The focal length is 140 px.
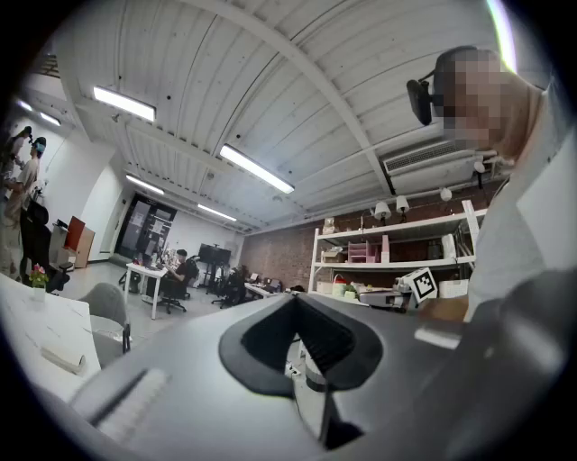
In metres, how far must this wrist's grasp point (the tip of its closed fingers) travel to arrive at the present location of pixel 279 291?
3.25

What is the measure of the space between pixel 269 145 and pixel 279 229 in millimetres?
2703

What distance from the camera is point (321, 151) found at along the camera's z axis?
1793mm

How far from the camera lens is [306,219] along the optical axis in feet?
11.03

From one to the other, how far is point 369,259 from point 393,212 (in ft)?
3.72

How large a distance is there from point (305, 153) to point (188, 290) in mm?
5039

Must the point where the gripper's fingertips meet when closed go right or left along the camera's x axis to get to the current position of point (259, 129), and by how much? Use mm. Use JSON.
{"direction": "left", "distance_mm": 446}

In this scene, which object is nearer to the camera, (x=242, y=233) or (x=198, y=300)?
(x=198, y=300)

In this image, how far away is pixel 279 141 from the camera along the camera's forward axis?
173.4cm

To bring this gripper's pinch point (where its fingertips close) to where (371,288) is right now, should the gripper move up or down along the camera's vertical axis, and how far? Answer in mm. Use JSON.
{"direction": "down", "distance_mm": 684}

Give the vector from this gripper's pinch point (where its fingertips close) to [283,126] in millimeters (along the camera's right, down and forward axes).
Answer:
(-115, -1332, 1384)

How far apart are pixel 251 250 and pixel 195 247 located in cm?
217.6

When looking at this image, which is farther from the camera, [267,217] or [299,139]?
[267,217]

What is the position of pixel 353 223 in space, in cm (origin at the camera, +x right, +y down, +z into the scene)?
(119.9, -6.3, 250.3)

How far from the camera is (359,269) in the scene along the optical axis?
6.460 ft

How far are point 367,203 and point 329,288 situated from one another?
161.6cm

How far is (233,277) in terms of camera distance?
3477 mm

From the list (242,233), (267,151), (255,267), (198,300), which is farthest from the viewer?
(242,233)

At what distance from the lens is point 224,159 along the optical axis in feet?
7.12

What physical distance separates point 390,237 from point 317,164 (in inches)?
60.57

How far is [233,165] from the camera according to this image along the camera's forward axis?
2.29 meters

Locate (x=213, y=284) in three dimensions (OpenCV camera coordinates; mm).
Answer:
(-2881, 2098, 4358)

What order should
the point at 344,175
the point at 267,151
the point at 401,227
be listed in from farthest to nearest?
1. the point at 344,175
2. the point at 267,151
3. the point at 401,227

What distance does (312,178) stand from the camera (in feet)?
7.86

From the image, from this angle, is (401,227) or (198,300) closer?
(401,227)

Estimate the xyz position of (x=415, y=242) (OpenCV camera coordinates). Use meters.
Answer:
(1.739, 0.223, 1.528)

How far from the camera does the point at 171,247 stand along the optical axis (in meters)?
3.84
